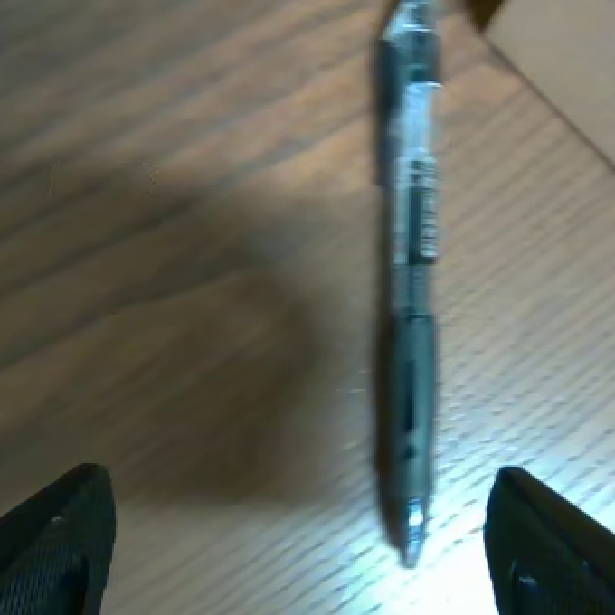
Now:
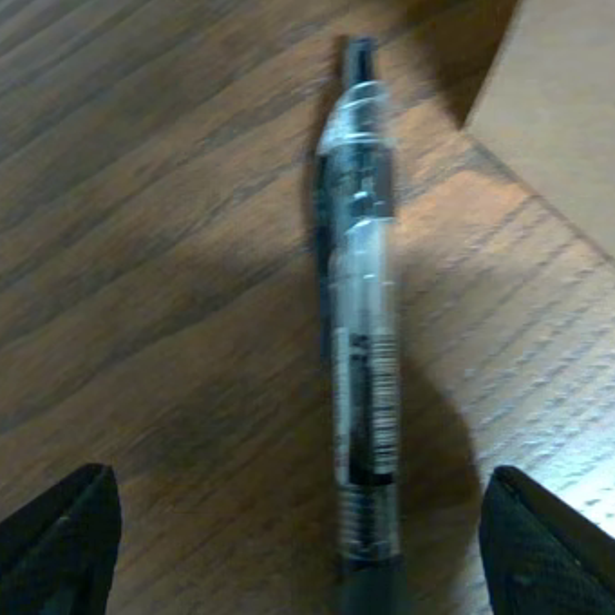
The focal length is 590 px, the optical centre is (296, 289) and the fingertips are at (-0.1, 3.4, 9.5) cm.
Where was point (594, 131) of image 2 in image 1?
[584, 16]
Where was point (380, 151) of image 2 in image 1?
[432, 37]
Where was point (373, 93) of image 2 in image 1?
out of view
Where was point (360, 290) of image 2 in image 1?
[416, 132]
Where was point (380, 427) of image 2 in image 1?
[427, 224]
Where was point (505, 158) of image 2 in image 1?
[512, 53]
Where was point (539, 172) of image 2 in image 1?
[538, 61]
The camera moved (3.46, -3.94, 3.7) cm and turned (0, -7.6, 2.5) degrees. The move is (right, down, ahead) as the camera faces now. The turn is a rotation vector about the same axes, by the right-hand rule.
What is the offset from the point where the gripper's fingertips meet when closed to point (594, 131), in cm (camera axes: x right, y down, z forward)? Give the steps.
Same point in image 1: (584, 16)
Lens distortion: small
Without the rotation = (584, 16) rotated by (0, 7.6, -2.5) degrees = (675, -20)
Parallax in y = -20 - 131 = -151 px
Pixels from centre = -20 - 289 = -309 px
Depth = (focal length * move down - pixels from centre * move ahead) / parallax = (590 * (-3.94) - (-309) * 3.7) / (-151) = (-2324.6 - (-1143.3)) / (-151) = -1181.3 / (-151) = 7.8 cm
Right of the camera = (x - centre x) * depth / focal length = (594 - 296) * 7.8 / 590 = 3.9 cm
Down from the camera = (y - centre y) * depth / focal length = (131 - 289) * 7.8 / 590 = -2.1 cm
From the fingertips = (right, down, depth) - fingertips = (3.9, -2.1, 7.8) - (-0.1, 3.4, 9.5) = (4.0, -5.5, -1.7) cm
Would the fingertips close on that exact spot? no
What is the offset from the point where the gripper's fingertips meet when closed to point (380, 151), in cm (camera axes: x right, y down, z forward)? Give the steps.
Same point in image 1: (432, 37)
Lens distortion: small
Without the rotation = (432, 37) rotated by (0, 7.6, -2.5) degrees = (506, 19)
Parallax in y = 19 - 151 = -132 px
Pixels from centre = 19 - 289 = -270 px
Depth = (focal length * move down - pixels from centre * move ahead) / parallax = (590 * (-3.94) - (-270) * 3.7) / (-132) = (-2324.6 - (-999)) / (-132) = -1325.6 / (-132) = 10.0 cm
Right of the camera = (x - centre x) * depth / focal length = (380 - 296) * 10.0 / 590 = 1.4 cm
Down from the camera = (y - centre y) * depth / focal length = (151 - 289) * 10.0 / 590 = -2.3 cm
From the fingertips = (right, down, depth) - fingertips = (1.4, -2.3, 10.0) - (-0.1, 3.4, 9.5) = (1.5, -5.7, 0.5) cm
Would the fingertips close on that exact spot? no
